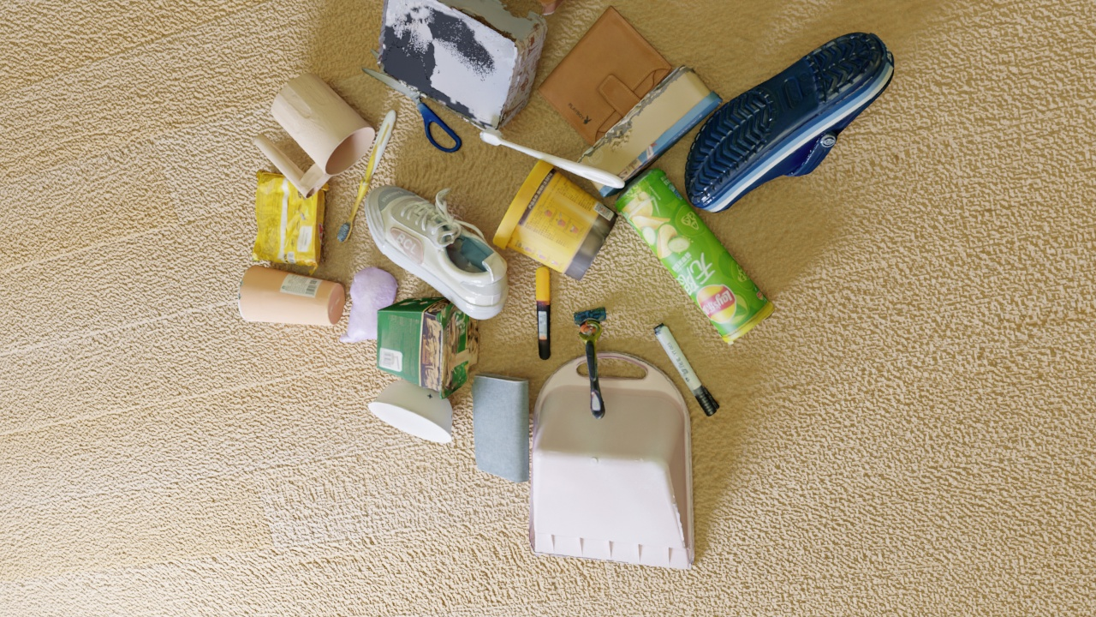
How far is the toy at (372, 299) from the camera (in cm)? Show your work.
Edges: (375, 266), (361, 341)
Real size across the view ≈ 10.2 cm
Apparent size = sqrt((375 - 361)^2 + (341 - 266)^2) = 76 px
Focal length ≈ 790 px
Distance from the camera = focal length * real size / apparent size = 790 * 10.2 / 76 = 106.0 cm
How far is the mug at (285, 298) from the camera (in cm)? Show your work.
Edges: (238, 293), (345, 299)
Real size across the view ≈ 14.5 cm
Apparent size = sqrt((345 - 238)^2 + (299 - 293)^2) = 107 px
Distance from the camera = focal length * real size / apparent size = 790 * 14.5 / 107 = 107.1 cm
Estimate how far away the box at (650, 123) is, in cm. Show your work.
Edges: (601, 169), (701, 78)
Real size across the view ≈ 15.4 cm
Apparent size = sqrt((701 - 601)^2 + (169 - 78)^2) = 135 px
Distance from the camera = focal length * real size / apparent size = 790 * 15.4 / 135 = 90.1 cm
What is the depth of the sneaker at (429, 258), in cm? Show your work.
Edges: (384, 185), (491, 318)
Real size across the view ≈ 20.6 cm
Apparent size = sqrt((491 - 384)^2 + (318 - 185)^2) = 171 px
Distance from the camera = focal length * real size / apparent size = 790 * 20.6 / 171 = 95.2 cm
